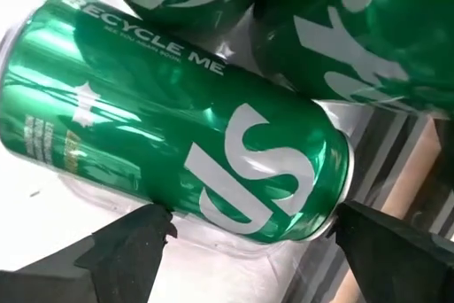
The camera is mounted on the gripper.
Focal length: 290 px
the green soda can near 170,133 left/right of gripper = Left
